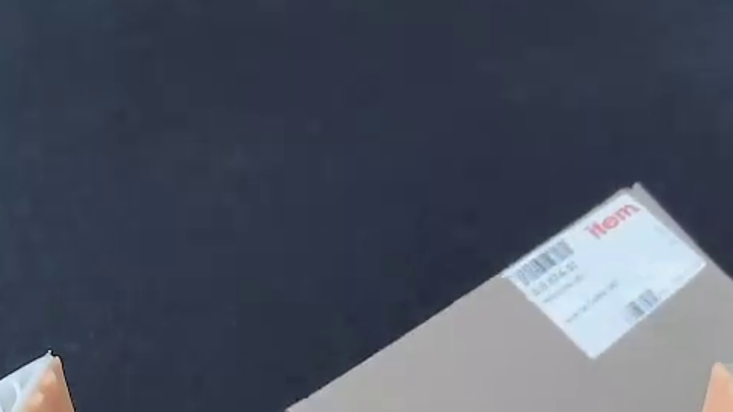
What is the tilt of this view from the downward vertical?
36°
